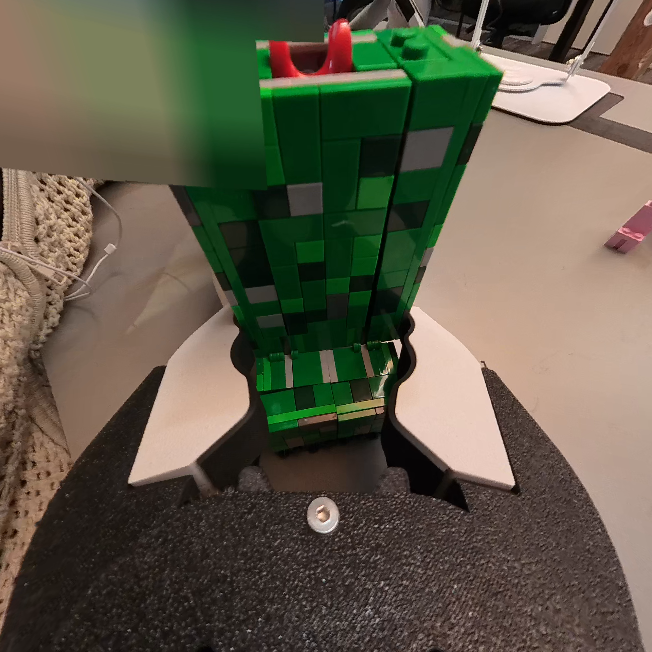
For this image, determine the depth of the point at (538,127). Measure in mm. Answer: That's 330 mm.
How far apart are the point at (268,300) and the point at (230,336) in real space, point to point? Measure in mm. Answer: I'd say 21 mm.
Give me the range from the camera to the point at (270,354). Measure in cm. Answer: Depth: 13 cm.
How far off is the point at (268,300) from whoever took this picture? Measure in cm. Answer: Around 10 cm.
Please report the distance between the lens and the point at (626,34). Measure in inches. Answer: About 59 in.
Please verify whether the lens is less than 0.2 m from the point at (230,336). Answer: Yes.
